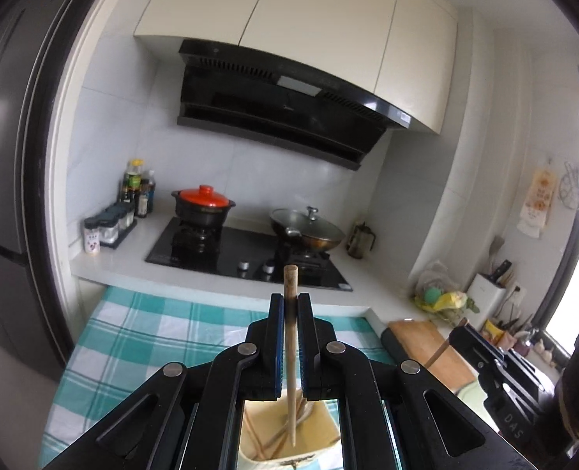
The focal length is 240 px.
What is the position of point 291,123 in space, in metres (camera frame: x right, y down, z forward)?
(0.008, -0.476, 0.950)

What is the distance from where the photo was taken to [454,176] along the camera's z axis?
2.663 feet

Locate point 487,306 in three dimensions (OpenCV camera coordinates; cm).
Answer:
(80.1, 28.3, 69.7)

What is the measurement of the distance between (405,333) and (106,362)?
842 millimetres

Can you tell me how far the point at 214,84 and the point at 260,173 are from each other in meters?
0.494

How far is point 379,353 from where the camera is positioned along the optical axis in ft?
2.171

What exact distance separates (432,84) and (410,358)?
106.3 cm

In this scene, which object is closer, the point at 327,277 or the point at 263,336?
the point at 263,336

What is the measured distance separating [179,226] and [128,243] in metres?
0.211

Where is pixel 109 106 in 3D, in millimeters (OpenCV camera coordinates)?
(-593, -431, 542)

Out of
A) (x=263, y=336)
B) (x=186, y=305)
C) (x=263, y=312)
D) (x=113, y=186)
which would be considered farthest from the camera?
(x=113, y=186)

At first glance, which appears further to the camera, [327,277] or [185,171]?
[185,171]

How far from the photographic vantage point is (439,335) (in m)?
0.692

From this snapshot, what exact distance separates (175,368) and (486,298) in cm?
107.9

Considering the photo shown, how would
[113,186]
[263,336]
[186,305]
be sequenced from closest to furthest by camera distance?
[263,336], [186,305], [113,186]

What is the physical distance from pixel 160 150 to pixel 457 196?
1.365m

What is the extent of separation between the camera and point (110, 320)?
1.526 feet

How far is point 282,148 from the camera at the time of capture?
3.679 ft

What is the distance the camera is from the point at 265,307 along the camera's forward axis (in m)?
0.709

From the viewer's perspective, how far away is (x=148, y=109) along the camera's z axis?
2.889ft

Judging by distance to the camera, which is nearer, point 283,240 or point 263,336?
point 263,336

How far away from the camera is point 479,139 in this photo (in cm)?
76.7

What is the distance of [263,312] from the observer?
71.0 cm
